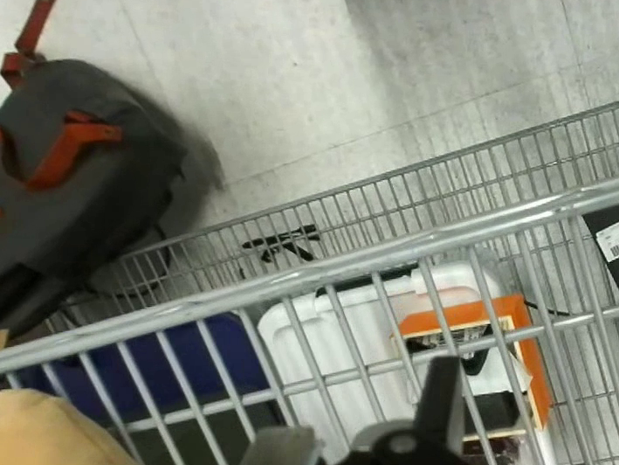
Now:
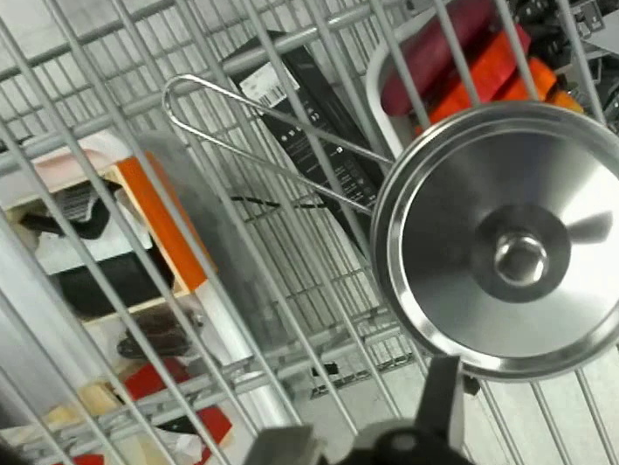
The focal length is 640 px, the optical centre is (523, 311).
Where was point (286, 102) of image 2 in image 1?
out of view
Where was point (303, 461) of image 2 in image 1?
on the gripper
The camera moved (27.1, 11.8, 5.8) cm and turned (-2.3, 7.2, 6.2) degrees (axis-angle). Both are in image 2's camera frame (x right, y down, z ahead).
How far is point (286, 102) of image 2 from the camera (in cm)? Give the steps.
Match in image 1: out of view, so can't triangulate
Depth ≈ 67.6 cm
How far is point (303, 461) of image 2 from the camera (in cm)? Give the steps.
Match in image 1: it moves with the camera, so can't triangulate
Depth ≈ 10.6 cm
